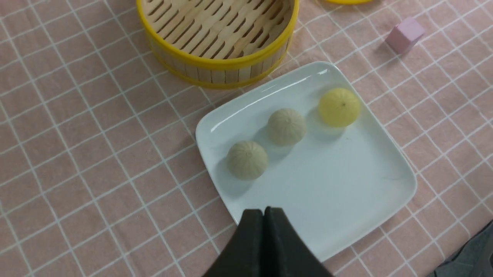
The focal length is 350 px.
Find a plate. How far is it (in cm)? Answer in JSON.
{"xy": [337, 179], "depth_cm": 46.2}
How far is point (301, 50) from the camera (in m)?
0.534
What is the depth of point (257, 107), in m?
0.489
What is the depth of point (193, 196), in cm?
44.6
